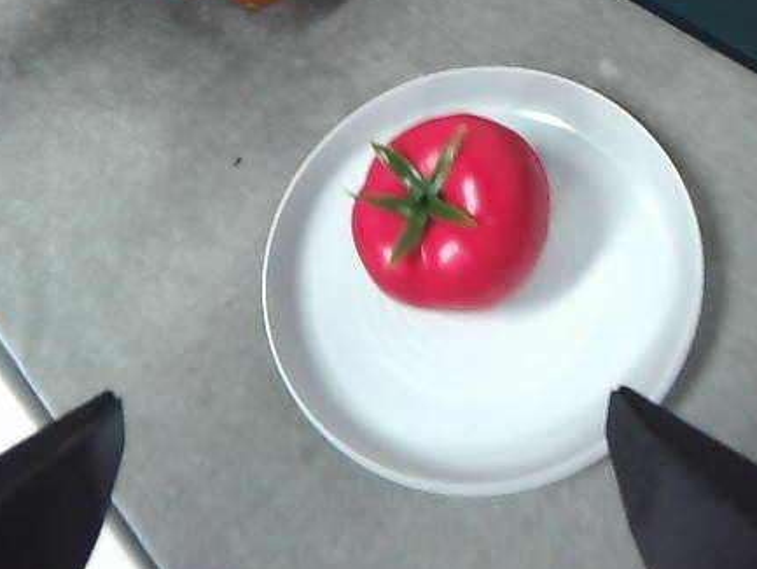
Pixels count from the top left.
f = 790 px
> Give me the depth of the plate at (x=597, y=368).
316 millimetres.
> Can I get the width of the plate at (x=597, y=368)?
185 millimetres.
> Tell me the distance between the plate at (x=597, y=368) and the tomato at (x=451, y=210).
91 millimetres.
